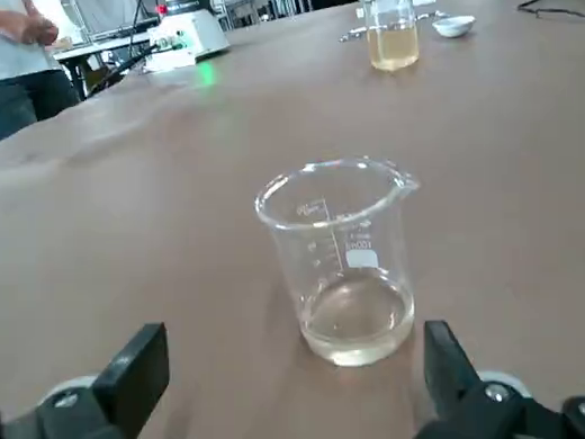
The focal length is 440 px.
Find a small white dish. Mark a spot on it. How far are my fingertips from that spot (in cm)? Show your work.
Where the fingertips would meet: pixel (299, 323), depth: about 15.6 cm
Small white dish: pixel (452, 27), depth: about 70.4 cm
Ahead = object depth - fingertip depth = 70.4 - 15.6 = 54.8 cm
Right of the fingertips: about 21.8 cm
Down from the fingertips: about -28.7 cm
Straight-line distance = sqrt(ahead^2 + right^2 + down^2) = sqrt(54.8^2 + 21.8^2 + (-28.7)^2) = 65.6 cm
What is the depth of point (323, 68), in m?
0.721
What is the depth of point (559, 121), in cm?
35.3
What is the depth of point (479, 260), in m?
0.222
